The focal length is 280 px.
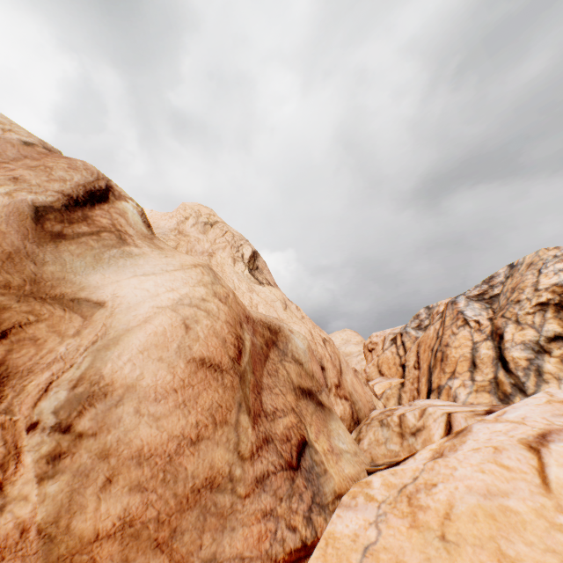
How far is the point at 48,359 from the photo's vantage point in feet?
15.2

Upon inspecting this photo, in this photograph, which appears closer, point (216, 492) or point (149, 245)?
point (216, 492)

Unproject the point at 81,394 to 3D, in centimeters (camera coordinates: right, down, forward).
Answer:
(-308, 174, 433)

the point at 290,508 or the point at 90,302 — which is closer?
the point at 290,508

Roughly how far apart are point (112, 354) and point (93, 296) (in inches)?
62.0

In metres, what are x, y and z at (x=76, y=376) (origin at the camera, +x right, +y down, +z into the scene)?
(-3.26, 1.51, 4.46)

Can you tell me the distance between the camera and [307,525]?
5441 millimetres

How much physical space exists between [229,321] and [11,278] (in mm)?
3996

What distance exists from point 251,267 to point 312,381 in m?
8.42

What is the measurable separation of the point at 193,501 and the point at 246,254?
509 inches

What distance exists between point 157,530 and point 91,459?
4.67ft

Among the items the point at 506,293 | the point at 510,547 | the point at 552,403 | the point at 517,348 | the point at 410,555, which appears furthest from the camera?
the point at 506,293

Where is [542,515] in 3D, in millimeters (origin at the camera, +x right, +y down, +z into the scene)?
(3829, 3429, 4133)

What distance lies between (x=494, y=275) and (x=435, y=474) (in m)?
22.3

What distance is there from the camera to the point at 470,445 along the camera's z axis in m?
5.72

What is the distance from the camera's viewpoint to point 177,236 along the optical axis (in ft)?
51.3

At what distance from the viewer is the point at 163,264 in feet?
22.5

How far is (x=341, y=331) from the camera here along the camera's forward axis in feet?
201

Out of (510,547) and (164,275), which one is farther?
(164,275)

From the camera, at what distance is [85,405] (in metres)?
4.29

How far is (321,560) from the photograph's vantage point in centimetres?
511

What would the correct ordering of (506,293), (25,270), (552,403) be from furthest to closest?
1. (506,293)
2. (552,403)
3. (25,270)

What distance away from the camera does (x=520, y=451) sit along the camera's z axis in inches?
193
